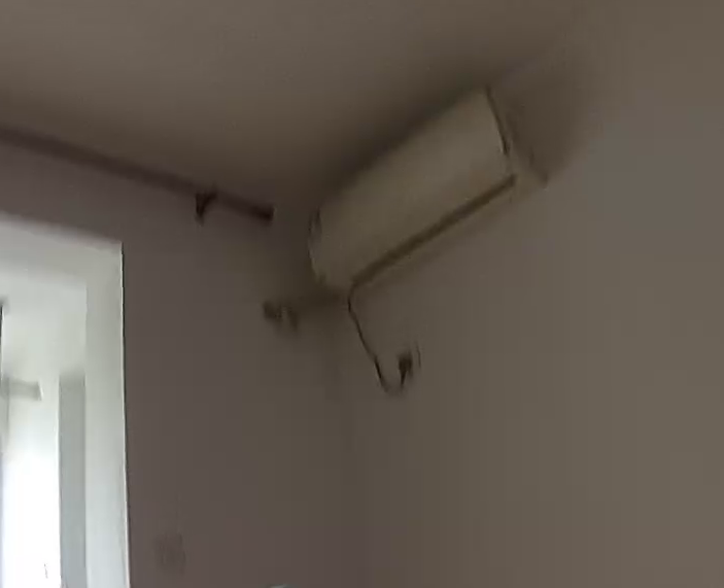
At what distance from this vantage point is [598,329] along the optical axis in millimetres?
1904

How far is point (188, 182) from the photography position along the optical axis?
2638 mm

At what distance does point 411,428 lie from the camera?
2300mm

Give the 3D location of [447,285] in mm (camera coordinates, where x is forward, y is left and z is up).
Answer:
(2351, -260, 29)

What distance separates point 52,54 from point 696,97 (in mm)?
1743

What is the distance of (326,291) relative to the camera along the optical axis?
2771mm

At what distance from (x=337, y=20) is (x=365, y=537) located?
1.54 metres

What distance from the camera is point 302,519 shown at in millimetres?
2252

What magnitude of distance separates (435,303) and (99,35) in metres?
1.26

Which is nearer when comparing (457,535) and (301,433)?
(457,535)

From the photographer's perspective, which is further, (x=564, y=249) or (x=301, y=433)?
(x=301, y=433)

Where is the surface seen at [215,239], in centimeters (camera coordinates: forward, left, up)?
(261.3, 49.3, 19.2)

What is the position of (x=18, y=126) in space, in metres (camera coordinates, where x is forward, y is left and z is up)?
(2.257, 1.062, 0.575)

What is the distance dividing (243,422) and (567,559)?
3.462ft

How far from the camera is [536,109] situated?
2230mm

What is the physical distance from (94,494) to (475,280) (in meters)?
1.28

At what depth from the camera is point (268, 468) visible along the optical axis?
7.465 ft

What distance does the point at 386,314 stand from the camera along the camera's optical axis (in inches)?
99.40

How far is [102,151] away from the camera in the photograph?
2432 mm

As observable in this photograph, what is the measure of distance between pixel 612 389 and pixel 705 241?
17.05 inches
